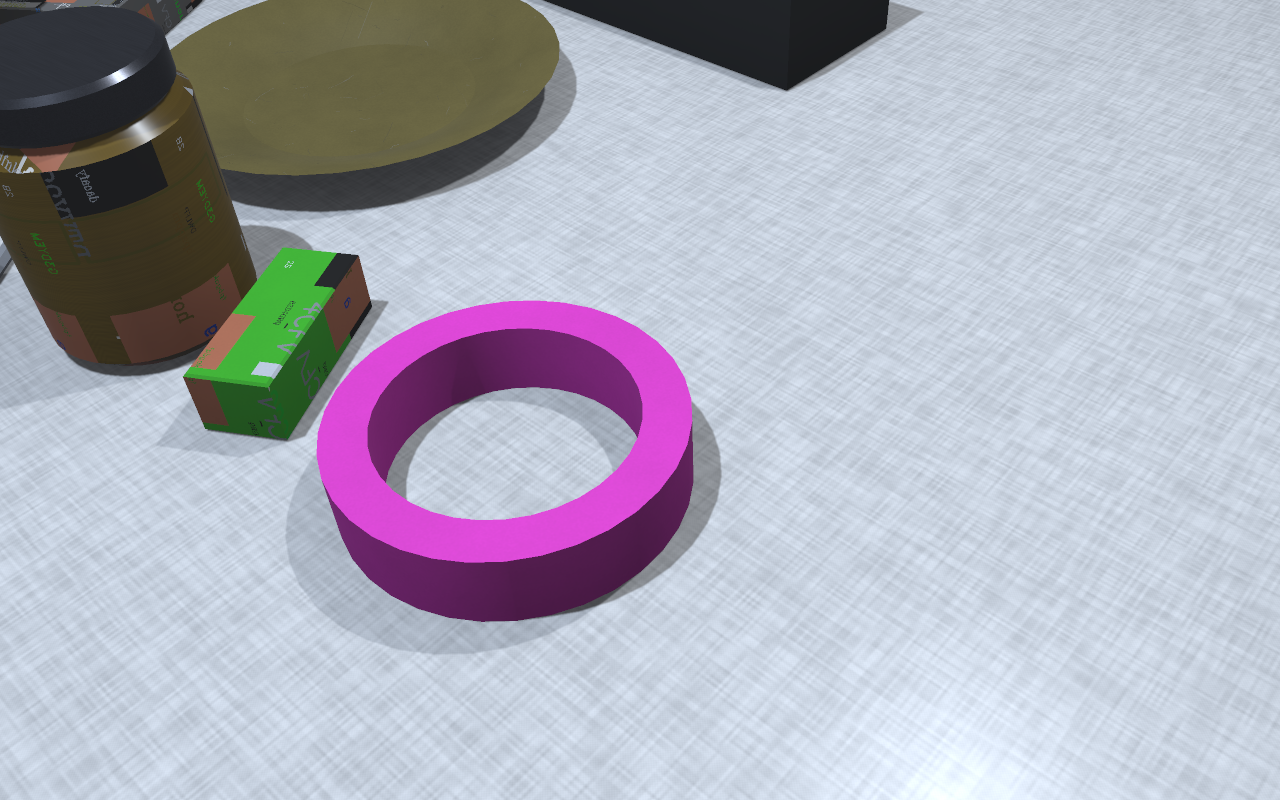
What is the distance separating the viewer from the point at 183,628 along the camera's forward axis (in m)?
0.295

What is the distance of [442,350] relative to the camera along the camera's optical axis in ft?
1.110

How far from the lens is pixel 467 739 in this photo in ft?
0.878

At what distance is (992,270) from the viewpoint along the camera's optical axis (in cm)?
39.1

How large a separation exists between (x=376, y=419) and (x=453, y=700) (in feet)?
0.284

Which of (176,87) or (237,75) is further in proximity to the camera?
(237,75)

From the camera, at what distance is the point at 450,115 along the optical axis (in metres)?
0.480

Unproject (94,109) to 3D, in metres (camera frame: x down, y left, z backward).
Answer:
(-0.081, 0.151, -0.315)

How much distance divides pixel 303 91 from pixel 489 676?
12.67 inches

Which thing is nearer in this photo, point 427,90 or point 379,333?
point 379,333

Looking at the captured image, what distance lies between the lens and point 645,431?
306 mm

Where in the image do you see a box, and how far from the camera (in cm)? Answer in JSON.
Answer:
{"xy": [280, 344], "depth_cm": 34.2}

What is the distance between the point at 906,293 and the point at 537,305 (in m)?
0.127

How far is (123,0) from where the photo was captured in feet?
1.730

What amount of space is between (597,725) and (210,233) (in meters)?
0.202

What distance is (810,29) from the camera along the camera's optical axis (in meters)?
0.482

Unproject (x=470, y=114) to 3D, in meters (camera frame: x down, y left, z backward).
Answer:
(-0.119, 0.070, -0.472)
